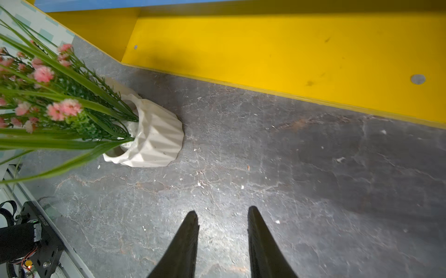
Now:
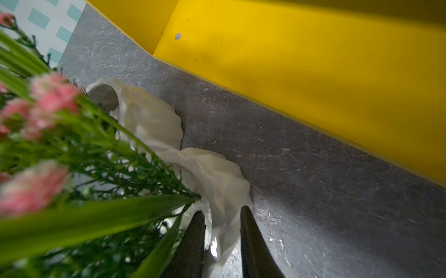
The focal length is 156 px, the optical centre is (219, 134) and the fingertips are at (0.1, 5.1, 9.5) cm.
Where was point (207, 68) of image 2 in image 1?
[155, 62]
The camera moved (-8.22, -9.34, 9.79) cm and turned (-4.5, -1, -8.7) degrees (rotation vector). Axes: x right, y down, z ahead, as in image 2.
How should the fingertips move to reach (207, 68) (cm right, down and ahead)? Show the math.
Match in image 1: (155, 62)
Lens distortion: small
With the camera's turn undone = (155, 62) rotated by (4.5, 1, 8.7) degrees = (168, 38)
Parallax in x = 168 - 207 = -39 px
Pixels from centre = 168 - 219 = -51 px
Depth = (focal length × move right - pixels from centre × move ahead) / parallax = (156 × (-8.22) - (-51) × 9.79) / (-39) = (-1282.32 - (-499.29)) / (-39) = -783.03 / (-39) = 20.1 cm
Right of the camera ≈ -1.5 cm
Down from the camera ≈ -7.9 cm
Offset = (right, down, depth) - fingertips = (-1.5, -7.9, 20.1) - (0.1, 5.1, 9.5) = (-1.6, -13.0, 10.6) cm
Between the fingers? no
